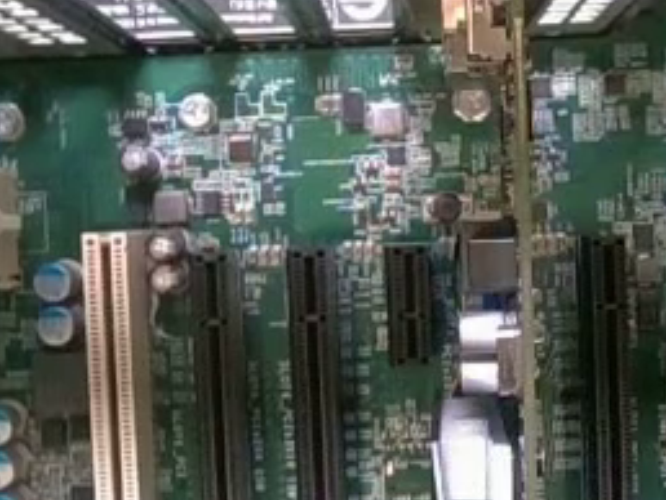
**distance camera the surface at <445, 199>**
21.3 cm

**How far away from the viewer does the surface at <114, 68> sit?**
22.2 cm

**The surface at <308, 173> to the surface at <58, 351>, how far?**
6.4 cm

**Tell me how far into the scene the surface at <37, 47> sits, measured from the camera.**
21.1 cm

